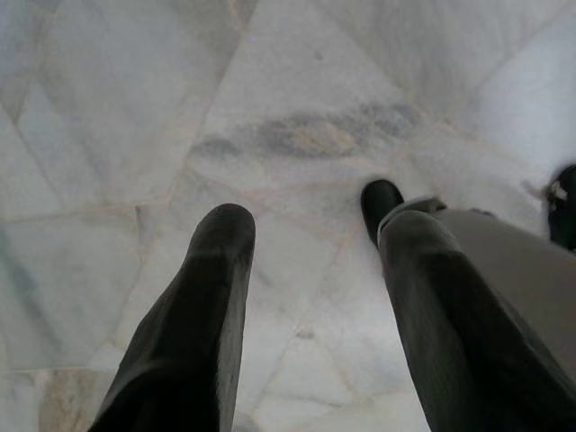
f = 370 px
depth at point (23, 122) = 27.1 inches
point (557, 99) observed depth = 22.2 inches
point (23, 122)–point (142, 125) distance = 9.4 inches
